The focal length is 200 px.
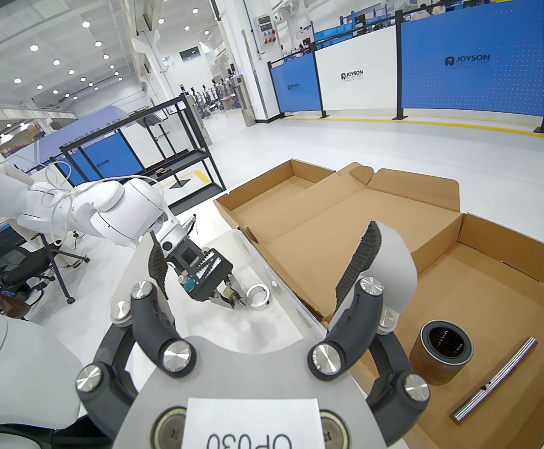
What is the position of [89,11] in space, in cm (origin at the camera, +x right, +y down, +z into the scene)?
(-311.5, -389.4, 339.6)

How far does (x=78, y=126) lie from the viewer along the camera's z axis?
116.66 inches

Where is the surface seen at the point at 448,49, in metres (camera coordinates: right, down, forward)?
(2.040, -1.820, 1.902)

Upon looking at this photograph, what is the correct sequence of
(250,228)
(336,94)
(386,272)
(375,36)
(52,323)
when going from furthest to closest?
(336,94) > (375,36) > (52,323) > (250,228) > (386,272)

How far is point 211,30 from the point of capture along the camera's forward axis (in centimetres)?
494.2

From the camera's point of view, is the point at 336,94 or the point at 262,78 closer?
the point at 336,94

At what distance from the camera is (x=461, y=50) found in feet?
5.90

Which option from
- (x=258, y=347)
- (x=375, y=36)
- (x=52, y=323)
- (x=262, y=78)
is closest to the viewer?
(x=258, y=347)

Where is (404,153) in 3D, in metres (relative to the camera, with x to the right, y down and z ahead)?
(1.441, -0.657, 1.933)

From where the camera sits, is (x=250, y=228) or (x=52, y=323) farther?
(x=52, y=323)

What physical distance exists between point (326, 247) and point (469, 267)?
0.803 feet

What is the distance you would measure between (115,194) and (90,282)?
224.6cm

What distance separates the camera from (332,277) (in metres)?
0.33

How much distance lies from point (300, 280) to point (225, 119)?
5.55m

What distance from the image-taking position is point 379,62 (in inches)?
101.67

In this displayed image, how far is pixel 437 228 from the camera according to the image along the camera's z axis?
32.9 cm

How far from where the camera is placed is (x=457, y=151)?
1.69 m

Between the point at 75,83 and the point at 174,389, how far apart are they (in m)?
7.33

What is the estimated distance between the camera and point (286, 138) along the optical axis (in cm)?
337.5

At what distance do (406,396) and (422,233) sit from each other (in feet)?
1.19

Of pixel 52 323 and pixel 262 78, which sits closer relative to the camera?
pixel 52 323

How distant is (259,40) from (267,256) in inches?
198.48

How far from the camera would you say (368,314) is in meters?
0.07
